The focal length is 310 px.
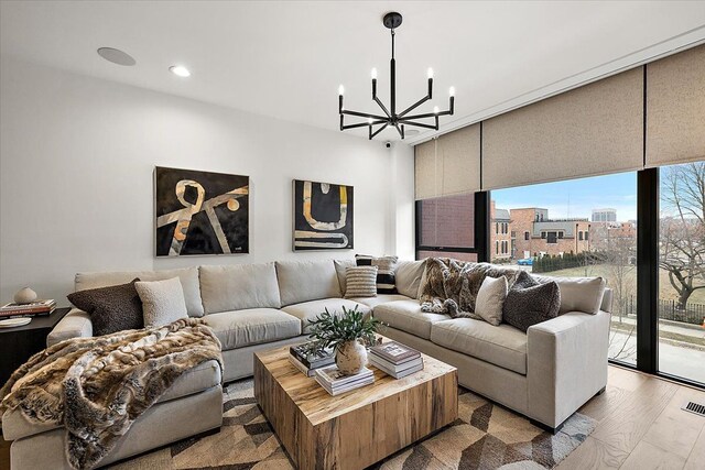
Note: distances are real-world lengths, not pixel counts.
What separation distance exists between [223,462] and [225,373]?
3.00 feet

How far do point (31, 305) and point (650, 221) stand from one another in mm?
5037

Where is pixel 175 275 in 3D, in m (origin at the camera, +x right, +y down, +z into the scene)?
(-1.67, 0.38, 2.94)

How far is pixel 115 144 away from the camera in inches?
117

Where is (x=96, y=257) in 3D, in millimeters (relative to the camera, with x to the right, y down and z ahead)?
(-2374, 204, 2895)

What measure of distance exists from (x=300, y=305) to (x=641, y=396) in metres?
2.94

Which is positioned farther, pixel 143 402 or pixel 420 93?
pixel 420 93

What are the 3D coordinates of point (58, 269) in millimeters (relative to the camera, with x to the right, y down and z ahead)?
(-2582, 300, 2746)

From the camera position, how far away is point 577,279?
2.48 meters

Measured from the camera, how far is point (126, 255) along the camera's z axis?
3023mm

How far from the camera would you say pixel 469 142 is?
413cm

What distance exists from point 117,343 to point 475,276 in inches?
113

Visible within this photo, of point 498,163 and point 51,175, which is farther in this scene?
point 498,163

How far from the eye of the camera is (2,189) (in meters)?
2.55

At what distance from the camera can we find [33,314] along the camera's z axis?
93.0 inches

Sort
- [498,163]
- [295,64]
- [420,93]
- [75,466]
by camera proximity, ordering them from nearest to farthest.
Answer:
1. [75,466]
2. [295,64]
3. [420,93]
4. [498,163]

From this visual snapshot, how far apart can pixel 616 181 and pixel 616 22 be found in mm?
1429

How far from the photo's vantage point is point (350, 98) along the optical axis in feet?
10.8

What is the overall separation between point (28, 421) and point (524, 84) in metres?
4.20

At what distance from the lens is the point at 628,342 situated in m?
2.86

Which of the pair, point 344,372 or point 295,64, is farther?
point 295,64

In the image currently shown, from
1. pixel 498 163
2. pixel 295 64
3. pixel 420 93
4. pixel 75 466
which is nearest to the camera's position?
pixel 75 466

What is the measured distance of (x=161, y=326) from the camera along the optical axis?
2443mm
